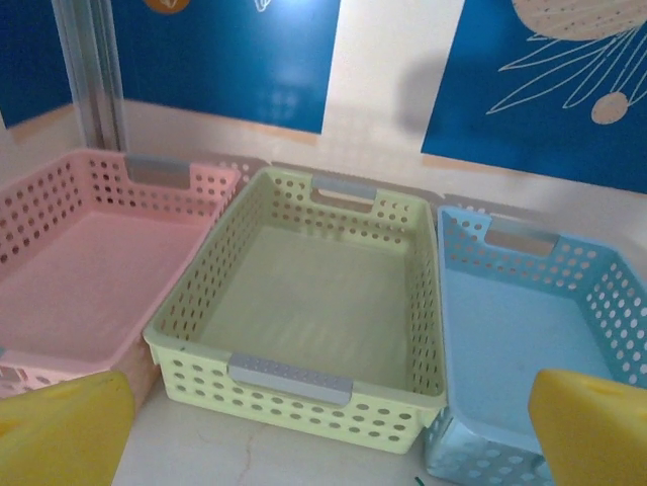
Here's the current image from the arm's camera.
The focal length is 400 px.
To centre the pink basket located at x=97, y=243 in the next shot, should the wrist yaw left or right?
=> Left.
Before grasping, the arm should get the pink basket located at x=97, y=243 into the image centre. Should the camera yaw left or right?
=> Left.
